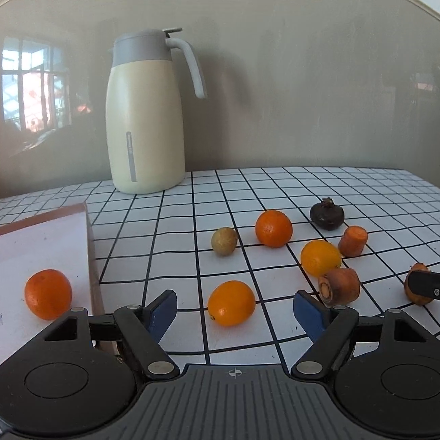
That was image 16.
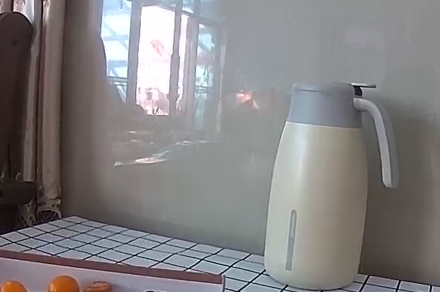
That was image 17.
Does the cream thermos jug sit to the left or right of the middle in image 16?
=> Left
